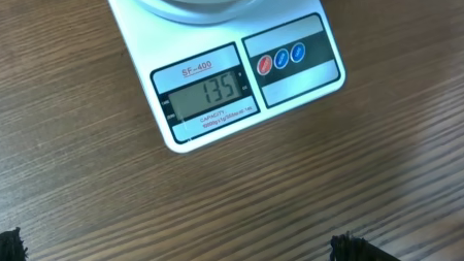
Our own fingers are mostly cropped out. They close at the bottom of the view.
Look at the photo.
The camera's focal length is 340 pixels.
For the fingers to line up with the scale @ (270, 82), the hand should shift 62 millimetres to the right.
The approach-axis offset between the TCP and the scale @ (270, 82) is 171 millimetres.
